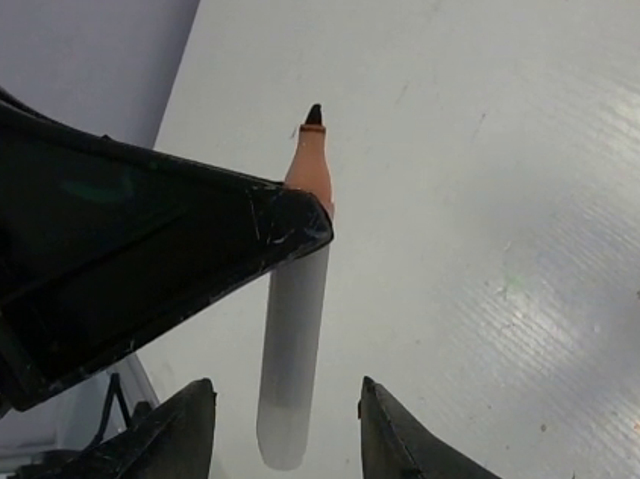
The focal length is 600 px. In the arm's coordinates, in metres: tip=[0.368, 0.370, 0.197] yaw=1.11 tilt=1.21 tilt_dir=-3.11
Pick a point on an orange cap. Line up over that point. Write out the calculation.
Orange cap: at (310, 173)
Going straight down, the gripper lands at: (617, 388)
Gap right in the image: about 0.002 m
Gap up in the image: about 0.058 m
Image right, in the arm's axes = (cos(yaw), sin(yaw)) = (cos(1.11), sin(1.11)) = (0.445, 0.896)
Image up, in the arm's axes = (-sin(yaw), cos(yaw)) = (-0.896, 0.445)
Move = gap right * image right + gap up * image up = 0.002 * (0.445, 0.896) + 0.058 * (-0.896, 0.445) = (-0.051, 0.028) m
Goal = tip + move = (0.368, 0.370) + (-0.051, 0.028) = (0.317, 0.398) m
Distance to move = sqrt((-0.051)^2 + 0.028^2) = 0.058 m
Lined up to begin with (within 0.02 m)? 0.058 >= 0.02, so no
